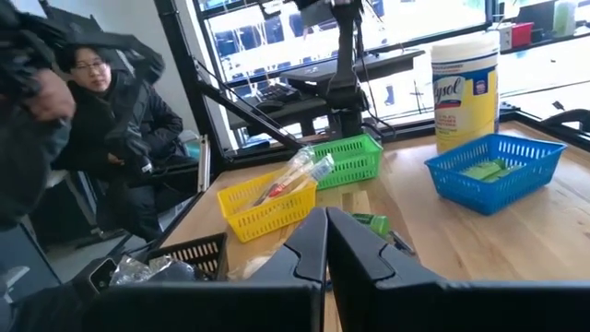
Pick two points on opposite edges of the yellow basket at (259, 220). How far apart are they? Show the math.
Actual size ≈ 14.4 cm
Edges: (226, 218), (316, 186)
Size in the image = √((316 - 226)² + (218 - 186)²) = 96 px
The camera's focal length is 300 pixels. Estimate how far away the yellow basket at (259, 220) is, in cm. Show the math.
Distance from the camera = focal length × actual size / size in the image = 300 × 14.4 / 96 = 45.0 cm
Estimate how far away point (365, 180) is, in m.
0.563
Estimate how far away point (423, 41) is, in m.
3.155
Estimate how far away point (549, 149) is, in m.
0.415
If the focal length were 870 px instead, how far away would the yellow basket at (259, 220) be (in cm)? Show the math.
Distance from the camera = focal length × actual size / size in the image = 870 × 14.4 / 96 = 130.5 cm
